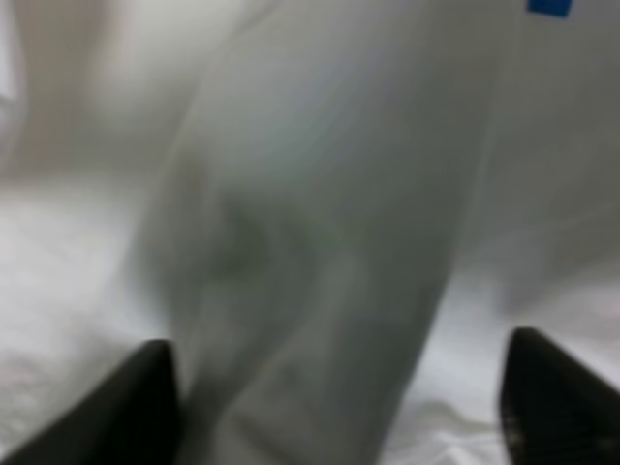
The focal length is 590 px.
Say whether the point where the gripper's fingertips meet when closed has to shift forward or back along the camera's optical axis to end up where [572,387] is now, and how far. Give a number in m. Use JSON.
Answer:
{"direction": "back", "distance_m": 0.028}

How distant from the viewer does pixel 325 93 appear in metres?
0.124

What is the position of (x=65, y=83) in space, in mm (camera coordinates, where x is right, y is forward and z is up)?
(-52, 123, 32)

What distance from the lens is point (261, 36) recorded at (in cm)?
11.9

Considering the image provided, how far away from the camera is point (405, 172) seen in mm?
130

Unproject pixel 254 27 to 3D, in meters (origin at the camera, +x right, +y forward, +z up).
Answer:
(-0.012, 0.119, 0.042)

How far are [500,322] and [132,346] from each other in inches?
3.54

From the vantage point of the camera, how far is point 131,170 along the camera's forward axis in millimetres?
130

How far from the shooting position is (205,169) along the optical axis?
5.07 inches

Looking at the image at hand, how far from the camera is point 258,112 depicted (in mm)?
125

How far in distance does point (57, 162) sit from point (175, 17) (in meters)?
0.041

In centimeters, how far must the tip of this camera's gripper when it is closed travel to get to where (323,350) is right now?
1.3

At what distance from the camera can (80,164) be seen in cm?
12.9

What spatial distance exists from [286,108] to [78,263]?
61 mm

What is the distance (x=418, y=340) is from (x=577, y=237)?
4.4cm

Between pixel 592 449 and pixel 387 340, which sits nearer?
pixel 592 449

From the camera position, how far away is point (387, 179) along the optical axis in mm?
130

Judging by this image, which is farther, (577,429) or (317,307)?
(317,307)

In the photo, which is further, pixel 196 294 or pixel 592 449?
pixel 196 294

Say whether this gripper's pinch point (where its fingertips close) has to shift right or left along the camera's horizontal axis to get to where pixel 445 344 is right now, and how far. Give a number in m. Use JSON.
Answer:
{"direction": "right", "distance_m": 0.029}

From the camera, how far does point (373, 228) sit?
131 millimetres

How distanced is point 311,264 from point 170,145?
40mm

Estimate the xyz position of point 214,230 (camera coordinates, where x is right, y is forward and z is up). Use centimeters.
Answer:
(-2.2, 13.0, 0.1)

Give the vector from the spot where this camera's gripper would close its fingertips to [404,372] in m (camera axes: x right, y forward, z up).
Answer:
(0.018, 0.021, -0.003)
